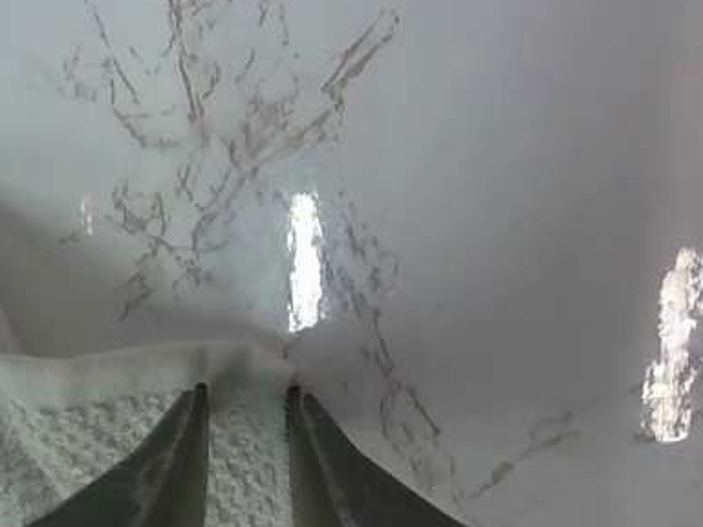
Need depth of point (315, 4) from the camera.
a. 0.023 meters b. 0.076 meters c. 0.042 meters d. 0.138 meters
d.
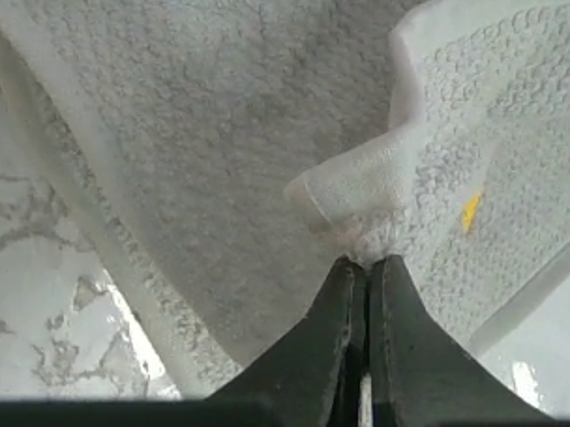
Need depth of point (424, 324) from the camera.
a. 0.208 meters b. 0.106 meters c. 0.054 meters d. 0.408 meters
b.
